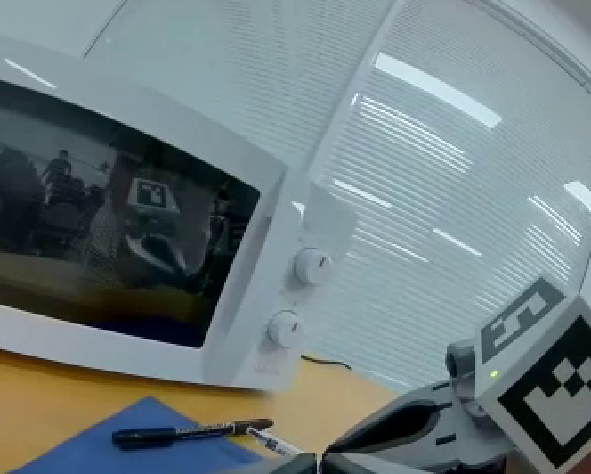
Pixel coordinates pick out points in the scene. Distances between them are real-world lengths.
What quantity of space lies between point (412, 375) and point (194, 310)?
72.5 centimetres

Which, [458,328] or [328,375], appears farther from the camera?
[458,328]

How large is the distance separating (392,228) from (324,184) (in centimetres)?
23.4

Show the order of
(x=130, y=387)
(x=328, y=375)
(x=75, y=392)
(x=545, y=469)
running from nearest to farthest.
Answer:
(x=545, y=469) → (x=75, y=392) → (x=130, y=387) → (x=328, y=375)

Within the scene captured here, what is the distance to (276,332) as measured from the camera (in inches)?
10.45

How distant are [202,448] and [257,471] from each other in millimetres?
140

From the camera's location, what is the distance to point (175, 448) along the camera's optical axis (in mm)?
150

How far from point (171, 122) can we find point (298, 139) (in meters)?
0.65

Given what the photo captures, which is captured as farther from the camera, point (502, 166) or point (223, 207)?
point (502, 166)

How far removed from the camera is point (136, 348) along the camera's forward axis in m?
0.21

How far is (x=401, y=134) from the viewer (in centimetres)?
83.1

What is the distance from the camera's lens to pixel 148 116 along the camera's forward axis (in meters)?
0.21

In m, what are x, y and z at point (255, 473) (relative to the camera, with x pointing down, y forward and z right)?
(0.075, 0.065, -0.015)

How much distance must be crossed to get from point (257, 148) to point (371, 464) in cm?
25.2

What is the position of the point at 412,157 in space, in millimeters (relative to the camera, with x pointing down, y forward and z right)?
(-257, 816, 350)

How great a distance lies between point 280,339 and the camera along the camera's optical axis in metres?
0.27

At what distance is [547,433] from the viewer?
6.4 cm

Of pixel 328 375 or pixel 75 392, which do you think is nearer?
pixel 75 392

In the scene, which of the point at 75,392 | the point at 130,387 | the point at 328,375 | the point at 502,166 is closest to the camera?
the point at 75,392

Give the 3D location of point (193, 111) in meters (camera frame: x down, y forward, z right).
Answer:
(-0.107, 0.224, -0.084)

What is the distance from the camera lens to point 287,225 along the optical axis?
0.26 metres

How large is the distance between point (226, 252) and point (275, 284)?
0.05 meters

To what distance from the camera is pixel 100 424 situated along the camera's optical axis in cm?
14.2
